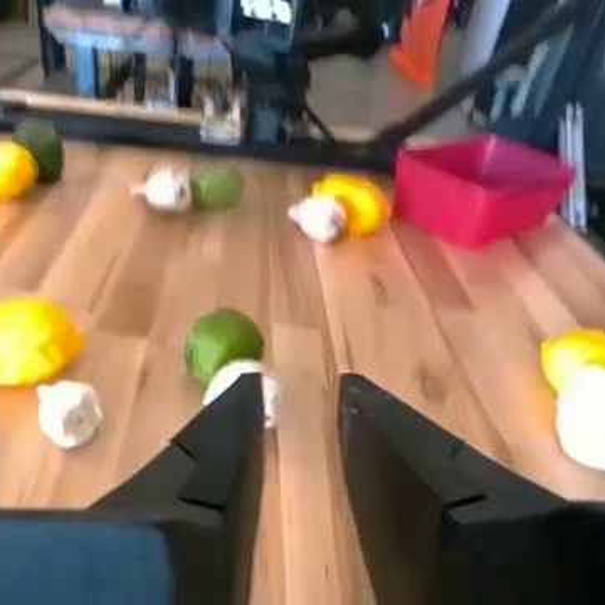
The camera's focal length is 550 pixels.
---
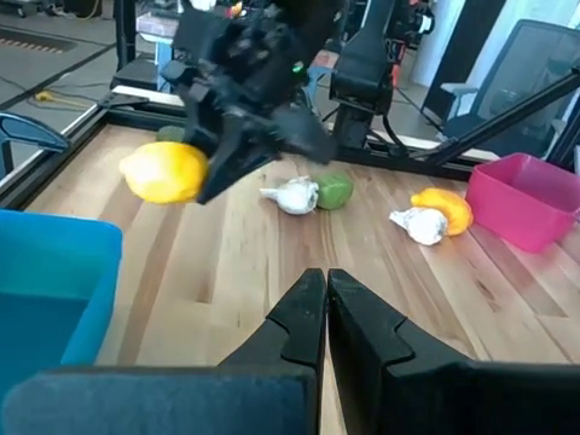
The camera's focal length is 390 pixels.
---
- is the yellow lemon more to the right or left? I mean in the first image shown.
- Right.
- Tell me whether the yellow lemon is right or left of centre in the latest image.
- Left.
